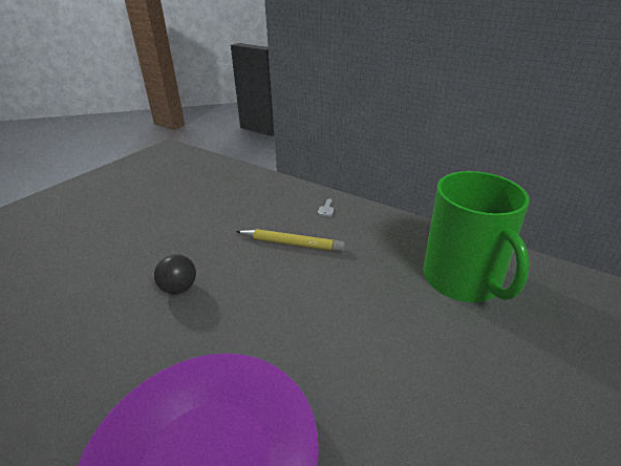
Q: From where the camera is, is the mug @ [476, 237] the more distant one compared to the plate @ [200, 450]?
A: yes
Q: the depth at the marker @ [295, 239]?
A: about 47.7 cm
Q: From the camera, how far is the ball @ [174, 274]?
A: about 40.1 cm
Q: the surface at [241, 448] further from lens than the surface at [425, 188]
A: no
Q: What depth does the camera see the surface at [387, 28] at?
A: about 73.8 cm
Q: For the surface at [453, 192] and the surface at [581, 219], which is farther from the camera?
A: the surface at [581, 219]
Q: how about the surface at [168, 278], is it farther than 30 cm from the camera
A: yes
